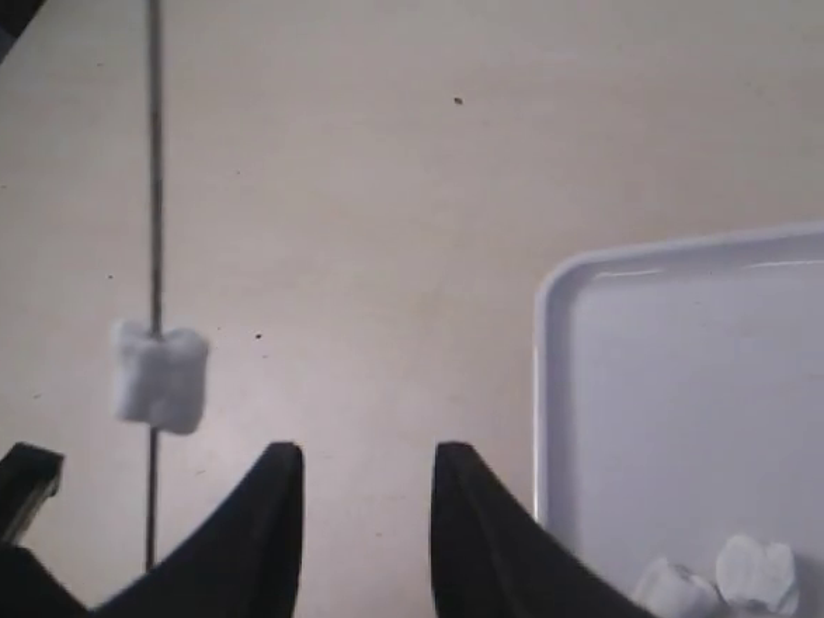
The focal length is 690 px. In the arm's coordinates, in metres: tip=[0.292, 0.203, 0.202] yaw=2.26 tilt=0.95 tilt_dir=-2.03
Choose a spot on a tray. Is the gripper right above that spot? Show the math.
Tray: pixel (678, 351)
Where the gripper would land: (618, 601)
Error right in the picture ≈ 0.044 m
Error up in the picture ≈ 0.108 m
Picture right, in the arm's axes = (cos(yaw), sin(yaw)) = (cos(2.26), sin(2.26)) = (-0.636, 0.772)
Picture up, in the arm's axes = (-sin(yaw), cos(yaw)) = (-0.772, -0.636)
Move = error right · picture right + error up · picture up = 0.044 · (-0.636, 0.772) + 0.108 · (-0.772, -0.636) = (-0.111, -0.035) m
New position = tip + move = (0.292, 0.203) + (-0.111, -0.035) = (0.181, 0.168) m
Distance to move = √((-0.111)² + (-0.035)²) = 0.116 m
Lined up (within 0.02 m)? 0.116 ≥ 0.02, so no
